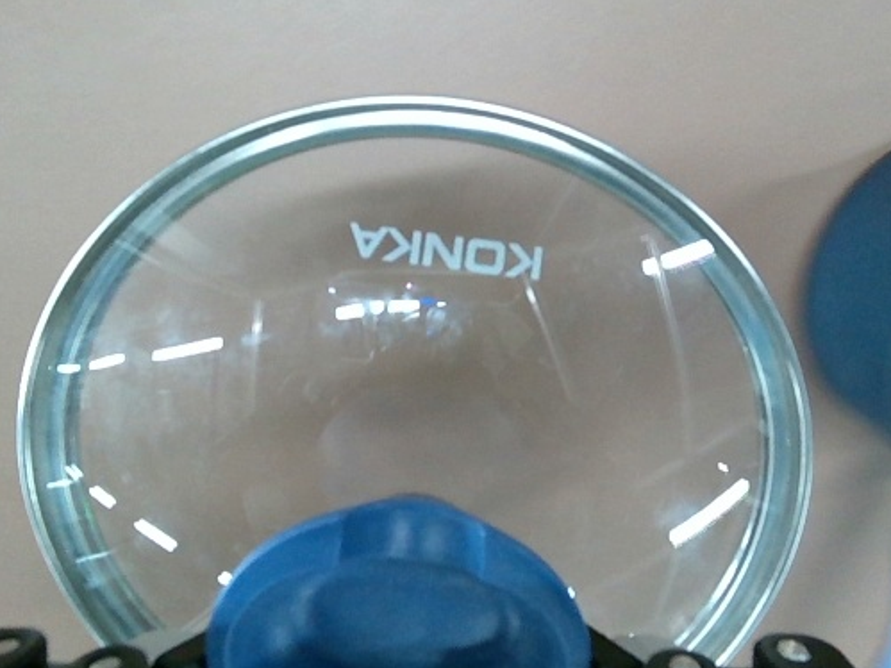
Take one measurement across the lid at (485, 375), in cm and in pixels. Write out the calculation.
Actual span ~ 24.1 cm
Edge pixels: (27, 362), (801, 385)
Span in the image = sqrt((801 - 27)**2 + (385 - 362)**2) = 774 px
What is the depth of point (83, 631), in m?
0.36
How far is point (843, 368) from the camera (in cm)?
29.5
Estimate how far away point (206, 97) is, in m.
0.29
